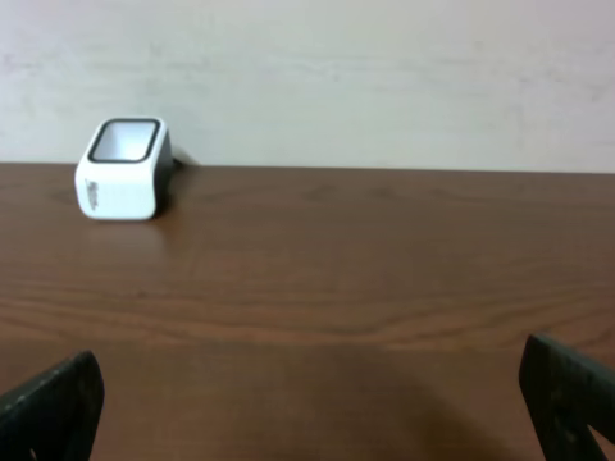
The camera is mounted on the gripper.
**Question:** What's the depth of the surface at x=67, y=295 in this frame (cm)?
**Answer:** 36.6 centimeters

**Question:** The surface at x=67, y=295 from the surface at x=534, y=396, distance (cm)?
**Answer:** 38.2 centimeters

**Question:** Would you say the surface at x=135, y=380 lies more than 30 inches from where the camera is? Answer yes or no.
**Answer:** No

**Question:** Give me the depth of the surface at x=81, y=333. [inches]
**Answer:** 12.9 inches

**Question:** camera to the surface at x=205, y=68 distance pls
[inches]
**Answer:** 21.1 inches

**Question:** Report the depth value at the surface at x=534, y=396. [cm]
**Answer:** 9.0 centimeters

